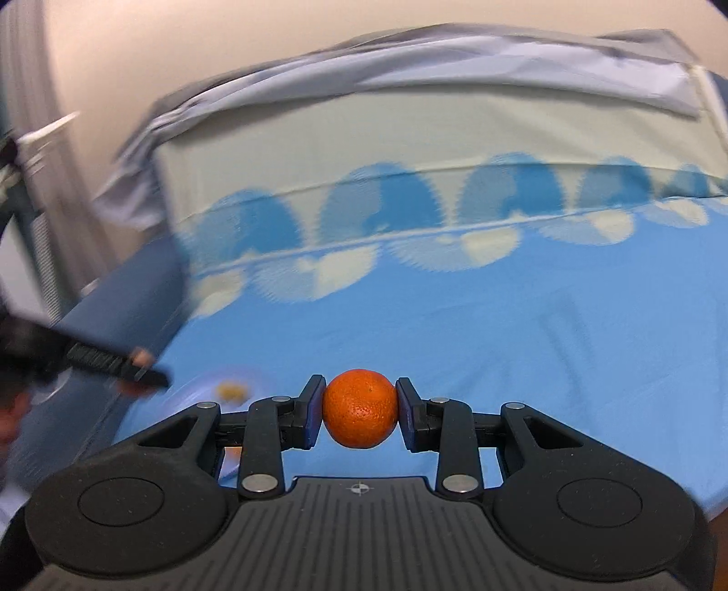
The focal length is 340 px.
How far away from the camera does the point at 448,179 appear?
0.667 m

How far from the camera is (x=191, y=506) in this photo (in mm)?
46

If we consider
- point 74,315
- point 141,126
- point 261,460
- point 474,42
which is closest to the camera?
point 261,460

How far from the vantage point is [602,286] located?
1.459 feet

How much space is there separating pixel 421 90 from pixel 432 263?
0.368 meters

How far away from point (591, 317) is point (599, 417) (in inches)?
6.93

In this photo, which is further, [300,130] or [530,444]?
[300,130]

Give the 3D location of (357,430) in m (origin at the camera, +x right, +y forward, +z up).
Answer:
(-0.002, 0.119, -0.046)

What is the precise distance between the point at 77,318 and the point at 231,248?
382 millimetres

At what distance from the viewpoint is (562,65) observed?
520 mm

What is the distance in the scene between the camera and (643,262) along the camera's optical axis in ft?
1.494

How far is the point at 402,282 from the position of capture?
0.599m

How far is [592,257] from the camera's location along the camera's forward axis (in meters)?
0.511

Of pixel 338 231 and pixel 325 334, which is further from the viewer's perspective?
pixel 338 231

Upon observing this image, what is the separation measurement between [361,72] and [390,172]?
0.226 m

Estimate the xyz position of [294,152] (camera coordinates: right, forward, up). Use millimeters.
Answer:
(-144, 660, 325)

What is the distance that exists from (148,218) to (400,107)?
682 millimetres

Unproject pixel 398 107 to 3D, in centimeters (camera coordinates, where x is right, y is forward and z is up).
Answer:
(7.4, 61.3, 40.9)

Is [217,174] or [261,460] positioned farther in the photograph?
[217,174]

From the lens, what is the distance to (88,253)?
0.846 m

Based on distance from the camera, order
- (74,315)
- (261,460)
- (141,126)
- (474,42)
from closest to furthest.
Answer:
(261,460) < (74,315) < (474,42) < (141,126)

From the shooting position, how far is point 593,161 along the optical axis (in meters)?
0.606

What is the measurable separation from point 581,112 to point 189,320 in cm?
100.7
